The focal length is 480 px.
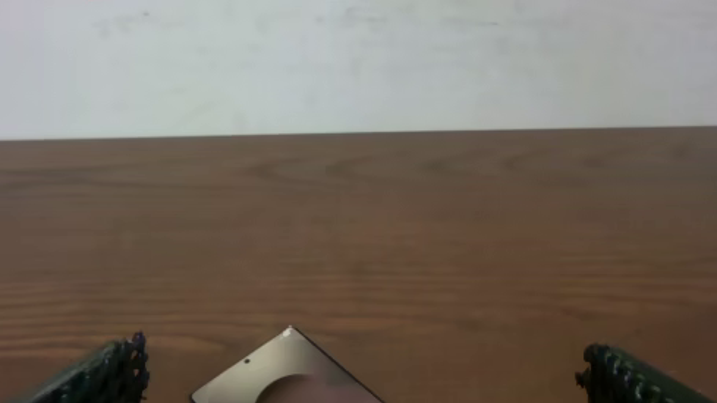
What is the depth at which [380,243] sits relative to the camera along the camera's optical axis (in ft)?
1.370

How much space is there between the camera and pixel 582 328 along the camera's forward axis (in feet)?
1.098

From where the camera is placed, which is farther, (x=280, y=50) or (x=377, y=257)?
(x=280, y=50)

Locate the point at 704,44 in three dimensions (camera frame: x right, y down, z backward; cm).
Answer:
(47.9, -21.7, -63.5)

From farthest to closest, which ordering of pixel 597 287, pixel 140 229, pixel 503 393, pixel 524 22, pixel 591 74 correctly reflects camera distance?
pixel 591 74, pixel 524 22, pixel 140 229, pixel 597 287, pixel 503 393

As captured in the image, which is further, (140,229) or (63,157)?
(63,157)

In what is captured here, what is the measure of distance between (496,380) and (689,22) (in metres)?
0.595

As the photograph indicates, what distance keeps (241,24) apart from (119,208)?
0.244 meters

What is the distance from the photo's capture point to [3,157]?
532 mm

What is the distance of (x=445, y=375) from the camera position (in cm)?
29.8

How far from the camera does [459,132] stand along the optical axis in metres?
0.640

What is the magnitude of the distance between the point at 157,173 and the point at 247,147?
0.358ft

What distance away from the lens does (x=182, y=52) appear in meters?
0.549

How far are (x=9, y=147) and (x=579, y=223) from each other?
0.628 meters

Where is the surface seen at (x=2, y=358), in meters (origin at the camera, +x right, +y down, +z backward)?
(-0.220, 0.097, -0.300)

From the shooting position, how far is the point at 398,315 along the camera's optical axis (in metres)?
0.343

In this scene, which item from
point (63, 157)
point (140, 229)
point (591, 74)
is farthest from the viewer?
point (591, 74)

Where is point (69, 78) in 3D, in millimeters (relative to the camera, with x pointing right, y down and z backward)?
(-326, -139, -547)

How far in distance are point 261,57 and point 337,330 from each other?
363mm

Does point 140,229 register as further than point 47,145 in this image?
No

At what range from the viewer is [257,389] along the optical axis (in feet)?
0.910

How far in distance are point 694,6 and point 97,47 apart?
73.9 cm

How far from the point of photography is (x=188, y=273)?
0.375 metres
